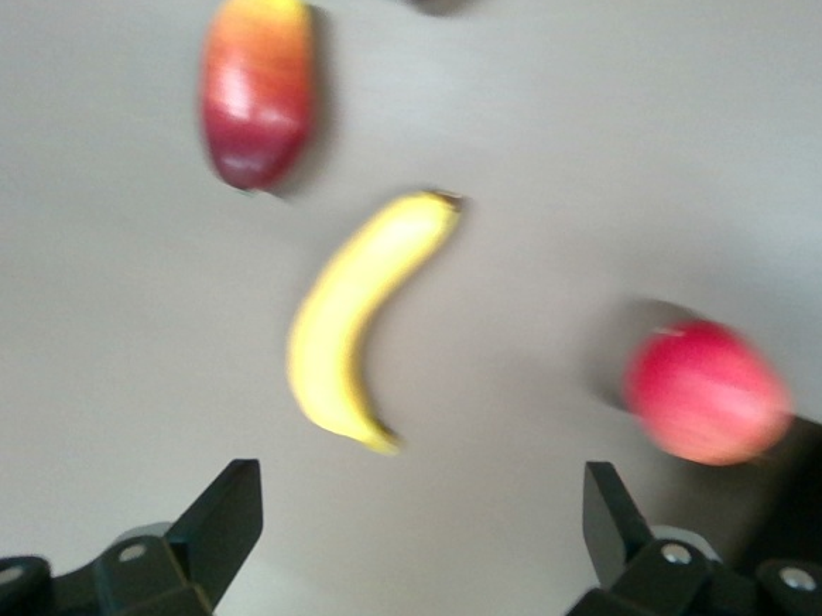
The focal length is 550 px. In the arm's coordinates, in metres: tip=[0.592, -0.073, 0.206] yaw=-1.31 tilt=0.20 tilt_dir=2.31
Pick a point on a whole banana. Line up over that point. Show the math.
Whole banana: pixel (360, 321)
Spot straight below the gripper: (495, 320)
Offset right in the picture ≈ -0.088 m
Offset up in the picture ≈ 0.002 m
Picture right, in the arm's axes = (cos(yaw), sin(yaw)) = (cos(-1.31), sin(-1.31)) = (0.258, -0.966)
Picture up, in the arm's axes = (-sin(yaw), cos(yaw)) = (0.966, 0.258)
Move = offset right × picture right + offset up × picture up = -0.088 × (0.258, -0.966) + 0.002 × (0.966, 0.258) = (-0.021, 0.086) m
New position = tip + move = (0.592, -0.073) + (-0.021, 0.086) = (0.571, 0.013) m
Length of the move = √((-0.021)² + 0.086²) = 0.089 m
Lined up already (within 0.02 m)? 0.089 ≥ 0.02, so no
